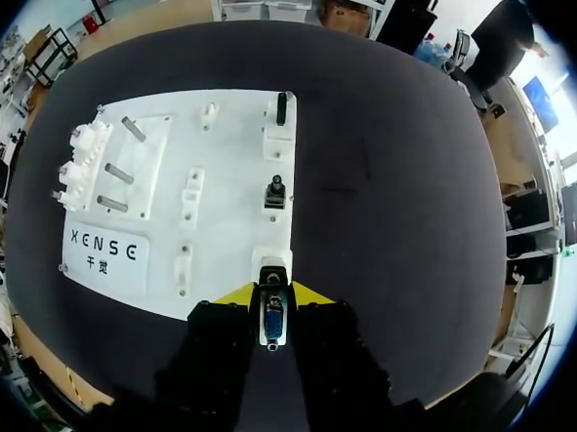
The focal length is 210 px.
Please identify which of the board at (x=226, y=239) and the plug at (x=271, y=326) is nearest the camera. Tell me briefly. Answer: Looks like the plug.
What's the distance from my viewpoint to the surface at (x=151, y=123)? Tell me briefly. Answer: About 18.1 cm.
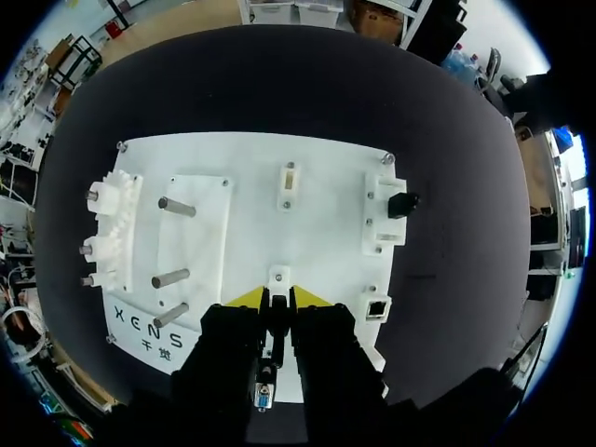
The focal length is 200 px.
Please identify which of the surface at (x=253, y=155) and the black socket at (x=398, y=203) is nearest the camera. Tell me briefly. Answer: Looks like the black socket at (x=398, y=203).
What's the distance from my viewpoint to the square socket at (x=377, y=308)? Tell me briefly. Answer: About 12.6 cm.
